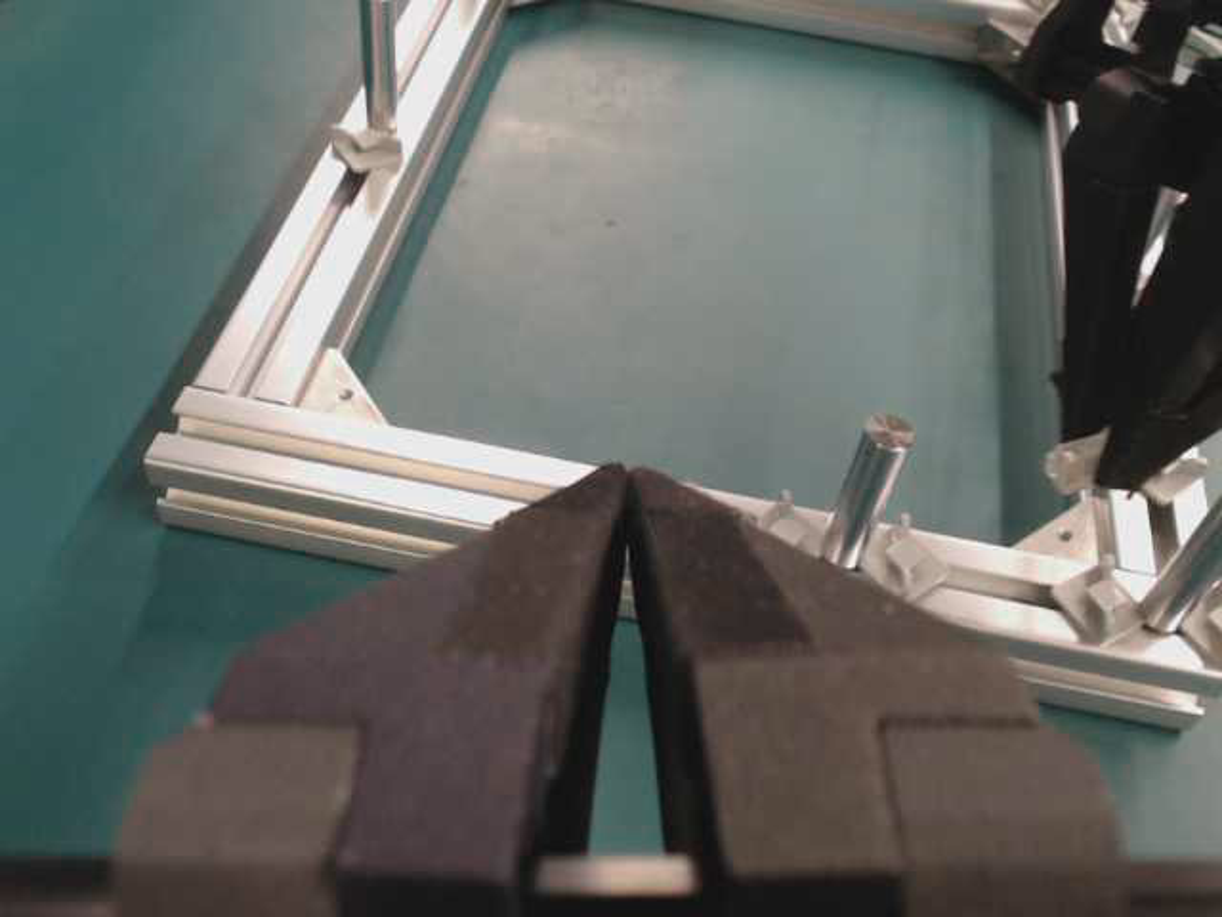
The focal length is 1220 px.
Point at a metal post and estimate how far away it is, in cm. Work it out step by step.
Location: (884, 444)
Edge pixels: (845, 481), (889, 500)
Size in the image = √((889 − 845)² + (500 − 481)²) = 48 px
Actual size ≈ 1.2 cm
Distance from the camera = focal length × actual size / size in the image = 1220 × 1.2 / 48 = 30.5 cm
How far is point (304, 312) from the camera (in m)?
0.39
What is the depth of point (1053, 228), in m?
0.48
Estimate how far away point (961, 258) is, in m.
0.47
